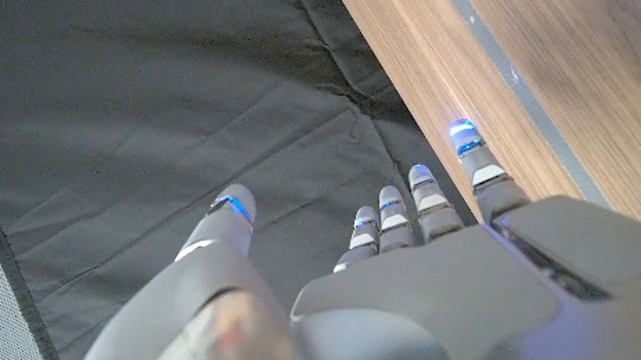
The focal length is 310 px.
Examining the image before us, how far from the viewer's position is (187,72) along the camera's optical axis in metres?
0.594

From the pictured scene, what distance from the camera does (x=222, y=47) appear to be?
1.920 ft

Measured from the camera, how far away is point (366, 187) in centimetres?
54.7

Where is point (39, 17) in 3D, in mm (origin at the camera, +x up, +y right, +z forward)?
(307, -576, 642)

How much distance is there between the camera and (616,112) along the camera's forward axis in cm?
15.9

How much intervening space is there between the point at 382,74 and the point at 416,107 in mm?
120

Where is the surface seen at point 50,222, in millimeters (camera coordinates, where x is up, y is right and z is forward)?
(-77, -538, 629)

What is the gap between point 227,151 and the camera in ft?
1.907

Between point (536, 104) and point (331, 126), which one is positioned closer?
point (536, 104)

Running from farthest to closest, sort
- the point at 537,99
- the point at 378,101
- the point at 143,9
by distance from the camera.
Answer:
the point at 143,9
the point at 378,101
the point at 537,99

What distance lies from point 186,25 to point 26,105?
1.207 feet

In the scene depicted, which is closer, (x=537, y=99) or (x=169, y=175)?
(x=537, y=99)

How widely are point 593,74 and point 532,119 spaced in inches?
2.65

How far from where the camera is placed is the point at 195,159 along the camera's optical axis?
59.0 cm

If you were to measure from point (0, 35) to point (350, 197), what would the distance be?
787mm

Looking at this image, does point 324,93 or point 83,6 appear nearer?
point 324,93

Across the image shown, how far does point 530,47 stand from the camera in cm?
19.1

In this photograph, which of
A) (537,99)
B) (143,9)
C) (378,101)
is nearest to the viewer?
(537,99)

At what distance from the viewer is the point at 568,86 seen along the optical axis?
0.590 feet

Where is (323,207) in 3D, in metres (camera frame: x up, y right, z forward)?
(-0.045, 0.005, 0.557)

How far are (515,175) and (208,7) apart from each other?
58.5cm

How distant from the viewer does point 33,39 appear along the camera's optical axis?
64.3cm

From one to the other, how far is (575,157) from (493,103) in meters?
0.079
